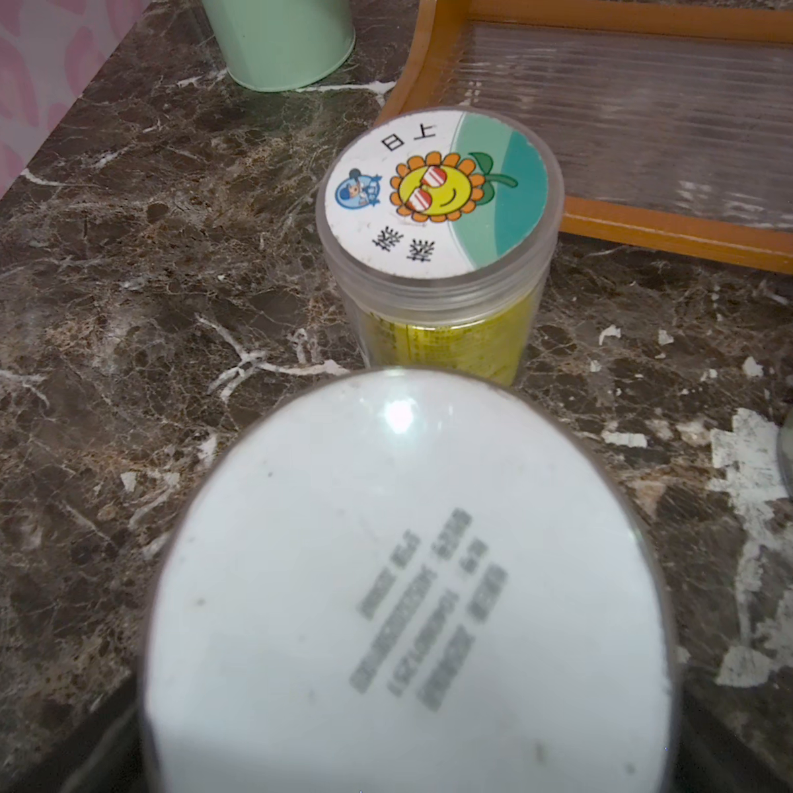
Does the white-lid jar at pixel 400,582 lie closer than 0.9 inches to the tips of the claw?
No.
